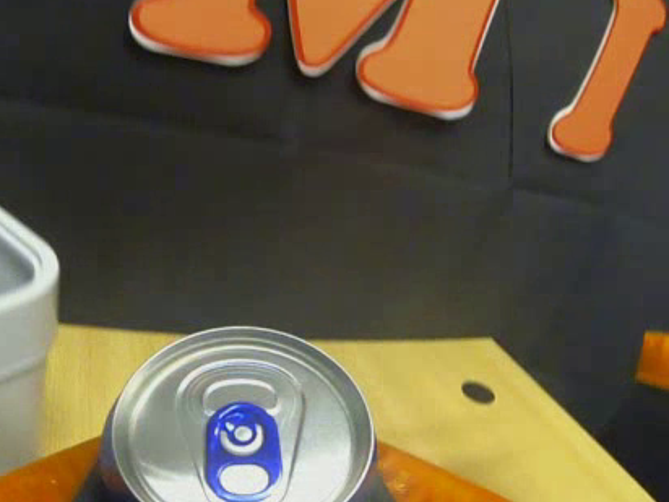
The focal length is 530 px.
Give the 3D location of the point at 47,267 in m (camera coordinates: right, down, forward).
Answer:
(-0.145, 0.011, 0.237)

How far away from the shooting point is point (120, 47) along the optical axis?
0.37 m

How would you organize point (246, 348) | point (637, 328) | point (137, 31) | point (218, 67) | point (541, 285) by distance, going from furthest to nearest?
1. point (637, 328)
2. point (541, 285)
3. point (218, 67)
4. point (137, 31)
5. point (246, 348)

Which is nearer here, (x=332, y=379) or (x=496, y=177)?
(x=332, y=379)

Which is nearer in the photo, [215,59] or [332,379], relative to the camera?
[332,379]

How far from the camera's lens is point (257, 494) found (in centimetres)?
10.4

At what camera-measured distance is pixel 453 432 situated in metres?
0.62

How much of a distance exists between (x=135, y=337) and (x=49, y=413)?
0.588ft

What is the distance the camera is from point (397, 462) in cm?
13.1

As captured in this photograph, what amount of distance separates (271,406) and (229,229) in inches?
17.71

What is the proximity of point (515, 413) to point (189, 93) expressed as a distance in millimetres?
637

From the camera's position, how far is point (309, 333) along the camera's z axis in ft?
2.38

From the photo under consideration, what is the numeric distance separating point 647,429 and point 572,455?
0.46 m

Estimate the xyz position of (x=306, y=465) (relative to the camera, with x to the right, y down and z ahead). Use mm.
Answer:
(-4, 56, 112)

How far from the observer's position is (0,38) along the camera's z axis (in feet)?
1.07

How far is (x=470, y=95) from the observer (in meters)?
0.53

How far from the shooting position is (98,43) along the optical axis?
0.36 m
